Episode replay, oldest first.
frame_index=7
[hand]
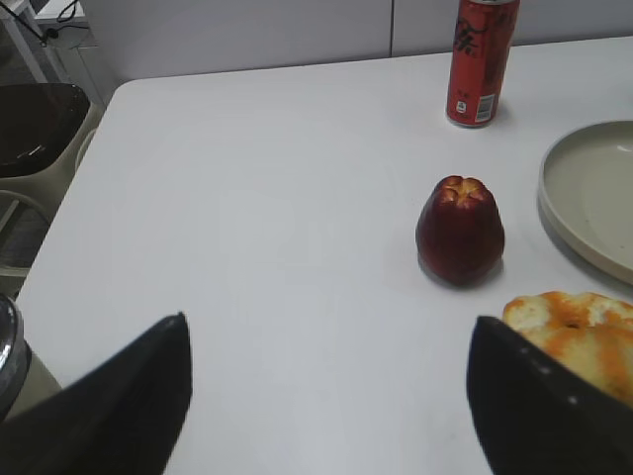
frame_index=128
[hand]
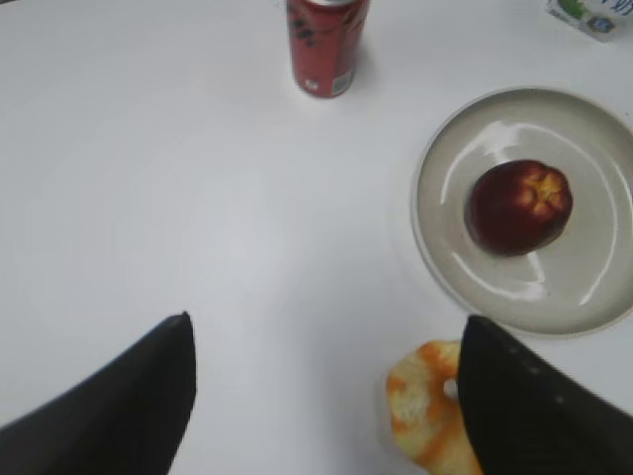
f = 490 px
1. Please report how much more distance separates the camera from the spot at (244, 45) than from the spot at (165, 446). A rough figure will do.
14 inches
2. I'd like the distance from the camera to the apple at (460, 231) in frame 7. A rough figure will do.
15 inches
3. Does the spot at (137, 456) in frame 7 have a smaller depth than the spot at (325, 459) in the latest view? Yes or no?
yes
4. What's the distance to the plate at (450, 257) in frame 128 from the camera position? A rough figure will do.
16 inches
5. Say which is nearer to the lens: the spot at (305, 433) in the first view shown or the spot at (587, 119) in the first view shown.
the spot at (305, 433) in the first view shown
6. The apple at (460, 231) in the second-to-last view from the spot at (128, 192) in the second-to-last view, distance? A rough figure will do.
14 inches
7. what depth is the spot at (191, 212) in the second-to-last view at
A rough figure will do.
20 inches
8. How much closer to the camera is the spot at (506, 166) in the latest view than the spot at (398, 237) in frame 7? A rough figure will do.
3 inches
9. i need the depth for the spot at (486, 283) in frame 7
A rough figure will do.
16 inches
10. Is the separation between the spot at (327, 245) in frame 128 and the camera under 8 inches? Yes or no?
no
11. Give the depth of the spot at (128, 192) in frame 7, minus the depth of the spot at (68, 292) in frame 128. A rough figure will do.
5 inches
